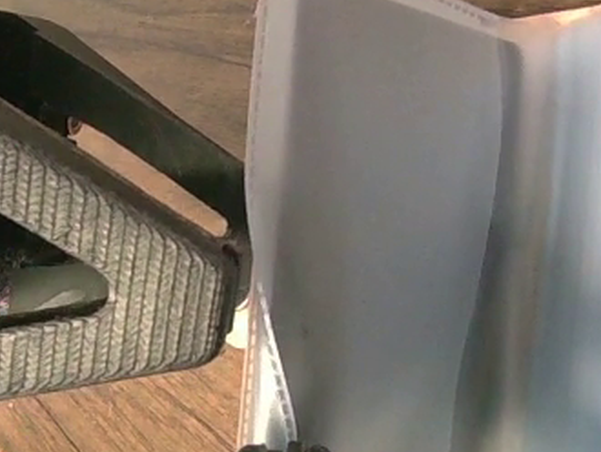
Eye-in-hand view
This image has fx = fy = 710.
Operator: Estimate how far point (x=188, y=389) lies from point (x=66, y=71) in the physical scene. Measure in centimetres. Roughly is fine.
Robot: 10
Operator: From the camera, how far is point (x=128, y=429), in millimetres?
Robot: 220
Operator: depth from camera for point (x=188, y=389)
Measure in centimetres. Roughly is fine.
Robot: 20
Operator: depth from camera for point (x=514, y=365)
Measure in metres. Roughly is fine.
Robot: 0.13
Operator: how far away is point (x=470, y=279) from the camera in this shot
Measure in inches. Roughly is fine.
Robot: 5
